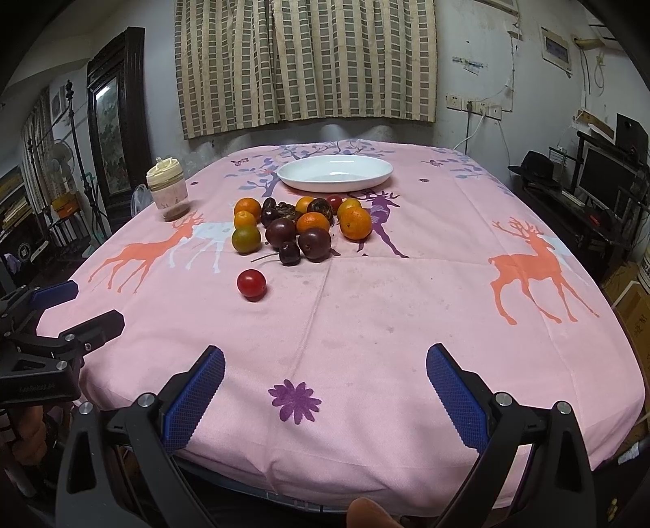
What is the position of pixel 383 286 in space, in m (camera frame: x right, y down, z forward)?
(0.059, 0.011, 0.254)

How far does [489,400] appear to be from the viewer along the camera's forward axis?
63mm

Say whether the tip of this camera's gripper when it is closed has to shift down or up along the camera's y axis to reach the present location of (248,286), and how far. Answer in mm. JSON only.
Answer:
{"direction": "up", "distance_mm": 26}

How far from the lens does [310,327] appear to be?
216 mm

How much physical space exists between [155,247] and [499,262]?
53.5cm

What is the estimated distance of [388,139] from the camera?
3.814ft

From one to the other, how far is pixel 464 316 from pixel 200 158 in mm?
1653

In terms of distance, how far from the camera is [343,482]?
0.114m

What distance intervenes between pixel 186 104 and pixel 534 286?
1702 millimetres

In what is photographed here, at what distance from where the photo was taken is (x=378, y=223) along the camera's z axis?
0.362 metres

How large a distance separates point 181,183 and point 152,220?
11.8cm

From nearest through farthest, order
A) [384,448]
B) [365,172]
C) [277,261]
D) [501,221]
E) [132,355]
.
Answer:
[384,448] → [132,355] → [277,261] → [501,221] → [365,172]

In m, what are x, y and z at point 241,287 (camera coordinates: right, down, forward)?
(-0.087, 0.011, 0.246)

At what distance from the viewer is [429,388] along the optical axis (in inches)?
6.10

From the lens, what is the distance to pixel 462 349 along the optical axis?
18.3cm

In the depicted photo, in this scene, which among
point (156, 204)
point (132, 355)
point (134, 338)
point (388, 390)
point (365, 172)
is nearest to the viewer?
point (388, 390)

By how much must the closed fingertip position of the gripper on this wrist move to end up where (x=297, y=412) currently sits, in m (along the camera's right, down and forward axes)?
(-0.020, 0.050, 0.012)

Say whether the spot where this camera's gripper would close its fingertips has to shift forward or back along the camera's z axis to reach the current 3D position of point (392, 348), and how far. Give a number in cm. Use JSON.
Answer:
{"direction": "forward", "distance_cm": 6.0}

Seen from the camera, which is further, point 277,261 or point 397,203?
point 397,203

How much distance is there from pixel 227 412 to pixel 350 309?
0.461ft

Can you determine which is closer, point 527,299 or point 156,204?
point 527,299

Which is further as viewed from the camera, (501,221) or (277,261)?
(501,221)

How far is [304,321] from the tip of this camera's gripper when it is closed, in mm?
96

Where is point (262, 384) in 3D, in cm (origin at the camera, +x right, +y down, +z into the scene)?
(-4.4, 7.4, 15.7)

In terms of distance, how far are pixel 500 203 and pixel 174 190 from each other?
658mm

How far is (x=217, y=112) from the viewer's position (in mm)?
1075

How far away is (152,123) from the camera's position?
3.831ft
